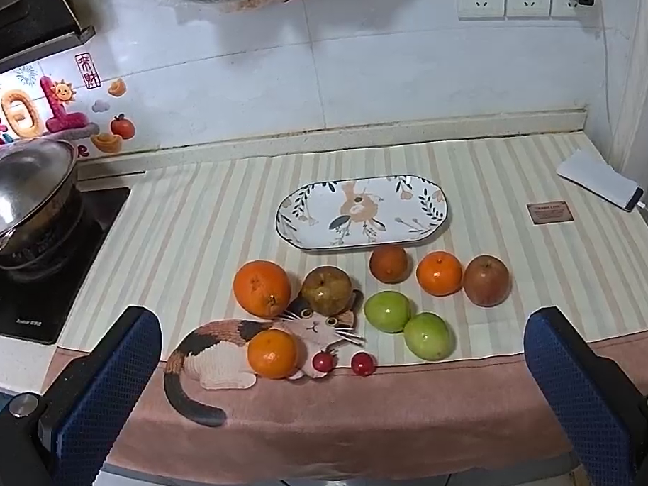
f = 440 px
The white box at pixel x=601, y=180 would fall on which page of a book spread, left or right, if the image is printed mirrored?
left
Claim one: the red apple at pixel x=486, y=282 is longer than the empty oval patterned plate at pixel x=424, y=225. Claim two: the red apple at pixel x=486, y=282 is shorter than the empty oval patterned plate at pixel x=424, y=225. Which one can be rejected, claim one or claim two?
claim one
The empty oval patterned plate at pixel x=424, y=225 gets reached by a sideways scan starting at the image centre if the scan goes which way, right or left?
right
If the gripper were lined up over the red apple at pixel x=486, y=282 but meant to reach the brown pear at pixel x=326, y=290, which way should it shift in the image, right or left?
left
